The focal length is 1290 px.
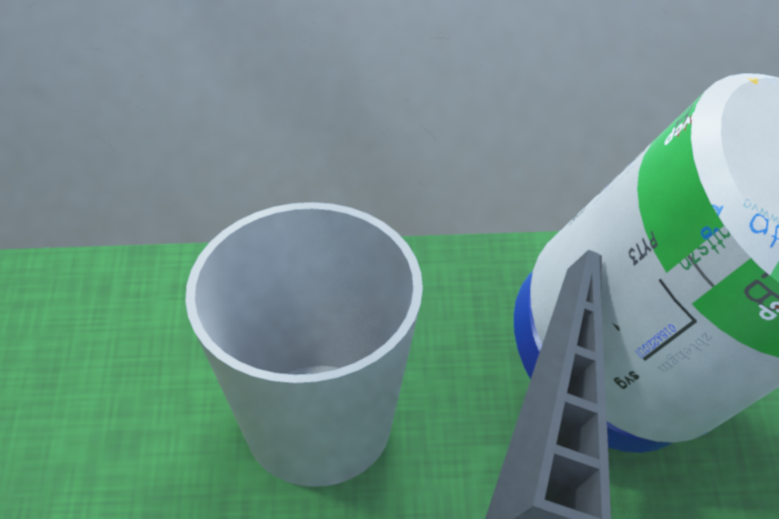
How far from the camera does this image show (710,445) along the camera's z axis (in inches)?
19.22

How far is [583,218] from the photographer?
43.6cm

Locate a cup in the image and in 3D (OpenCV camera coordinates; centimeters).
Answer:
[308,322], at (-3.1, 2.4, 49.6)

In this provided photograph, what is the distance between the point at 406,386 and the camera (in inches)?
20.04

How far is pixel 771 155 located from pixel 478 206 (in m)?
0.528

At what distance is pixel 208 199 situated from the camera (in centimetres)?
89.8

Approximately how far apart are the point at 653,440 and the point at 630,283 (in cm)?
7.7

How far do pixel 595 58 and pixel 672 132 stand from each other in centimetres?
42.6

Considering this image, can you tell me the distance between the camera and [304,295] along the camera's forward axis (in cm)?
48.8

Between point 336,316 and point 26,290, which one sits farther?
point 26,290

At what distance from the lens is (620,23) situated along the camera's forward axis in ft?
2.605

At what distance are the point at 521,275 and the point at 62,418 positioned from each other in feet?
0.646

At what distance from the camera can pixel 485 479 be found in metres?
0.480

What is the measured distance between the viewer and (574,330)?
384mm

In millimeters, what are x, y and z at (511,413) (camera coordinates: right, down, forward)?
(47, 60, 499)

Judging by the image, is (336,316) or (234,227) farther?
(336,316)

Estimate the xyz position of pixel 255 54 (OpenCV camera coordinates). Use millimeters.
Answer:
(-84, -128, 804)
